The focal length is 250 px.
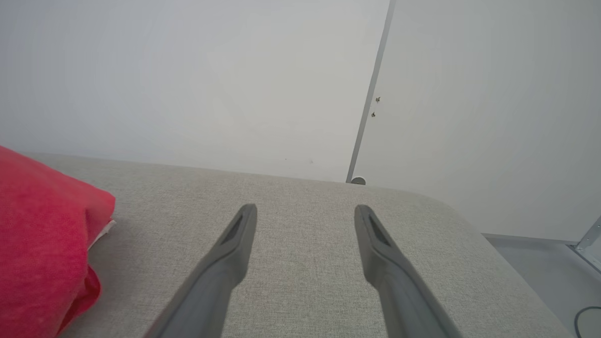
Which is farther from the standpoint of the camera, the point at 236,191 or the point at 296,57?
the point at 296,57

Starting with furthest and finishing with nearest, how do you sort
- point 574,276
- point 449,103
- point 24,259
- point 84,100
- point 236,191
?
point 574,276
point 449,103
point 84,100
point 236,191
point 24,259

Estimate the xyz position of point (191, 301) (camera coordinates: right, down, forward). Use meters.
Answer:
(-0.028, 0.034, 0.061)

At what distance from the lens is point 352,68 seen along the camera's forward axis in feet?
1.753

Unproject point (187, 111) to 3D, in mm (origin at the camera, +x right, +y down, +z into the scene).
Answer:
(-250, -127, 561)

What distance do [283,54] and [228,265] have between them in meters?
0.515

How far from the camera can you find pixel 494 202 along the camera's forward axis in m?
0.767

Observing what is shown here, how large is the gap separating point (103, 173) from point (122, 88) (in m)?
0.277

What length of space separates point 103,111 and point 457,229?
2.400 feet

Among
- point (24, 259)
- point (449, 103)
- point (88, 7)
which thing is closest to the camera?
point (24, 259)

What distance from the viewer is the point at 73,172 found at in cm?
34.2

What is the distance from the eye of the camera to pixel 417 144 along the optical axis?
67.9 centimetres

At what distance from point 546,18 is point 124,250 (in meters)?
0.898

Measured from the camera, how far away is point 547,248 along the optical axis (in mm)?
964

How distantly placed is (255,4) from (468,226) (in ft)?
1.766

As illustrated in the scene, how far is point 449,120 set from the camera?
0.653m

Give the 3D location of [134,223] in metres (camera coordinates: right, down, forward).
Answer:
(-0.175, 0.057, 0.257)

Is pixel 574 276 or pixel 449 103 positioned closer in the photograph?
pixel 449 103

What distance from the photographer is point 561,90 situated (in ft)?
2.042

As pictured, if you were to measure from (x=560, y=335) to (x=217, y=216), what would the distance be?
1.215ft

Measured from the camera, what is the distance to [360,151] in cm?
68.2

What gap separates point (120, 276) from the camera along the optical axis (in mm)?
199
